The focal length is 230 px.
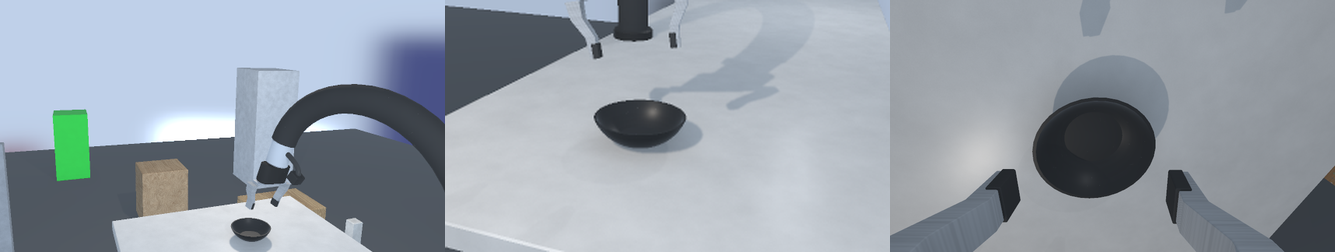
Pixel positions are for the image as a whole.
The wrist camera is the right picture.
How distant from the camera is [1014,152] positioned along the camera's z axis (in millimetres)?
235

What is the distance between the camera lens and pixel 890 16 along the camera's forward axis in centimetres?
16.3

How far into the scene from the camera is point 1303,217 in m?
2.046

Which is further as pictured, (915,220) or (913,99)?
(915,220)

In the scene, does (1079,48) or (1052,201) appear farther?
(1052,201)

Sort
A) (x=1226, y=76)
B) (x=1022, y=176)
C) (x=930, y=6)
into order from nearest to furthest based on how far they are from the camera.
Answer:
(x=930, y=6)
(x=1226, y=76)
(x=1022, y=176)

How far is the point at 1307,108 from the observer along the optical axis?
10.54 inches

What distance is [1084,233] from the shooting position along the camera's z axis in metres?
0.316

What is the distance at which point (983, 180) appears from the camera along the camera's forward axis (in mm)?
246

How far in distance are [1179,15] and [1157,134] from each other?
0.120 meters

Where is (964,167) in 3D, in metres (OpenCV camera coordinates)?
(-0.152, 0.042, 0.234)

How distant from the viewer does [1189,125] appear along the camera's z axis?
252 mm

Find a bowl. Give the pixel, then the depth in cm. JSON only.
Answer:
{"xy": [1093, 147], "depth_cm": 24.2}

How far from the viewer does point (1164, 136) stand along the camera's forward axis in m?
0.255

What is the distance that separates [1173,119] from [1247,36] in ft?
0.335

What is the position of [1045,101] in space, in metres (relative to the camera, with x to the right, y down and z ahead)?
(-0.062, -0.023, 0.213)

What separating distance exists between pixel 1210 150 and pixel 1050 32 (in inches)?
8.59

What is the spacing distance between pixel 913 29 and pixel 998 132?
10.0 cm
